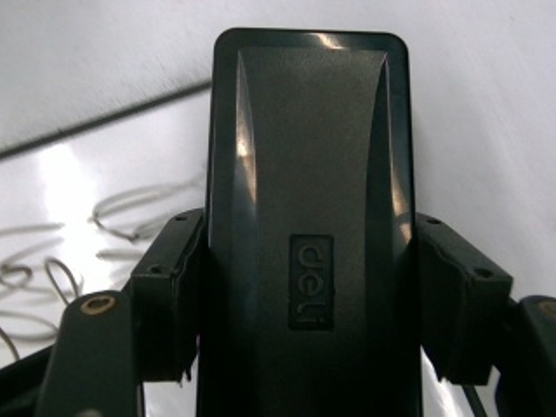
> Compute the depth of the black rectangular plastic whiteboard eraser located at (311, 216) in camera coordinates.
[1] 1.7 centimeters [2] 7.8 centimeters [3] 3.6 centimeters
[2]
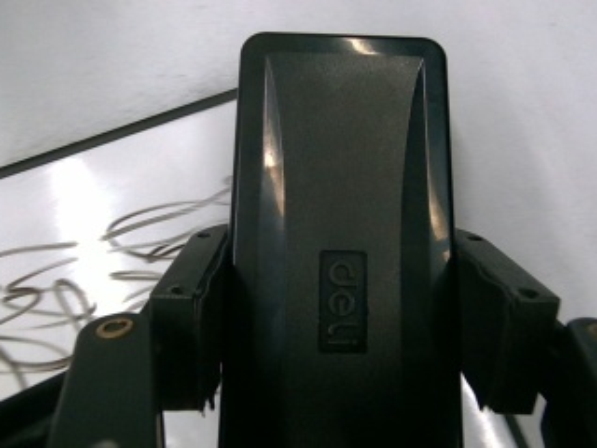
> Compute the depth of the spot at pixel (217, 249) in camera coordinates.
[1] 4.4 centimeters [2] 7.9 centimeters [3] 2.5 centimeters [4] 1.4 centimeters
[2]
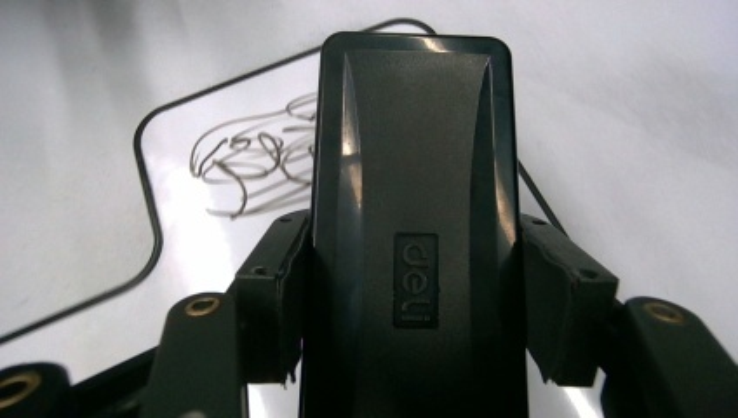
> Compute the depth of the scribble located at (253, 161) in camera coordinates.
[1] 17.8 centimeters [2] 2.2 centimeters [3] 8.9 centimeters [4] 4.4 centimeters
[1]
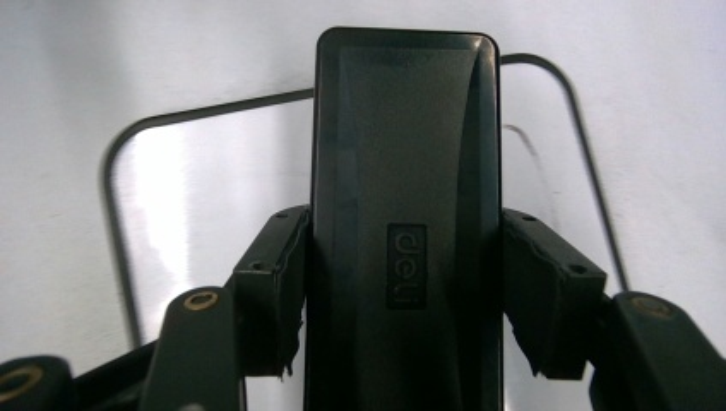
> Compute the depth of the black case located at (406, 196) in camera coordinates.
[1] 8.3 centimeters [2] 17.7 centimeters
[1]
